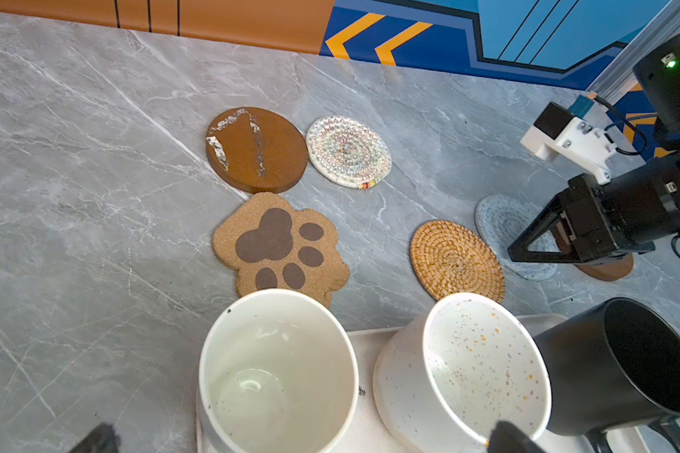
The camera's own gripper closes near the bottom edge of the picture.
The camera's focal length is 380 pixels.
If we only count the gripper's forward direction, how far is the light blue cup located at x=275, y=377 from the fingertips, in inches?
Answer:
about 5.9 in
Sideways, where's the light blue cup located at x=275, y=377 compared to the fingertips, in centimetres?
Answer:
2.0 cm left
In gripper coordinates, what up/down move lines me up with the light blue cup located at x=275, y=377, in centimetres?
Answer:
13.6 cm down
